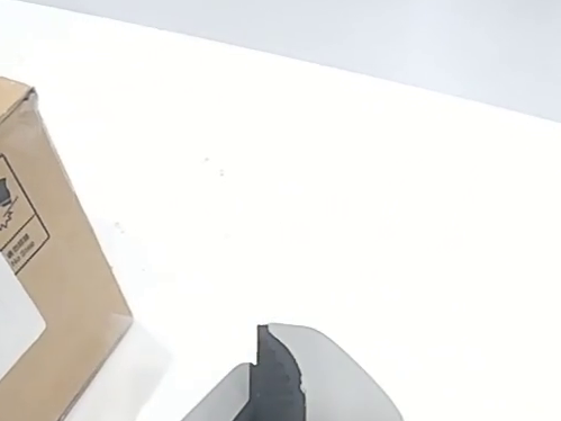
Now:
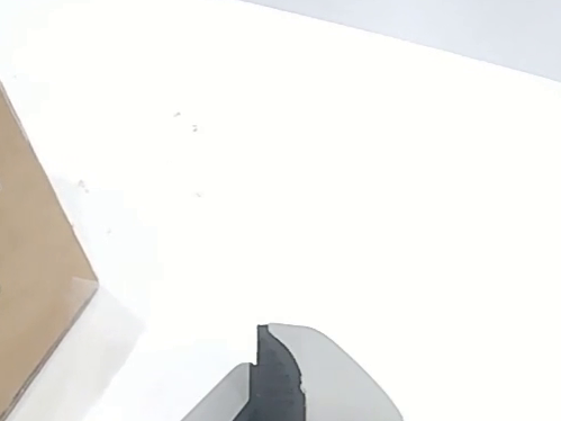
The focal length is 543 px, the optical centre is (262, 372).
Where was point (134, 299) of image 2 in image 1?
[165, 334]
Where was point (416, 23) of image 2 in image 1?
[435, 58]
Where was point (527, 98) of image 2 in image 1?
[537, 141]
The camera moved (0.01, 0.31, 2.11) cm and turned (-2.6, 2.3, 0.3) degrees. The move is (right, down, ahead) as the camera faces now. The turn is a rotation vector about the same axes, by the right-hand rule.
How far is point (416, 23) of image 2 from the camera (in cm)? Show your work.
In image 1: (435, 58)
Lens distortion: too large to triangulate
Depth ≈ 143.0 cm
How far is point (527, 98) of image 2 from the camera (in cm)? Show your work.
In image 1: (537, 141)
Lens distortion: too large to triangulate
Depth ≈ 38.4 cm
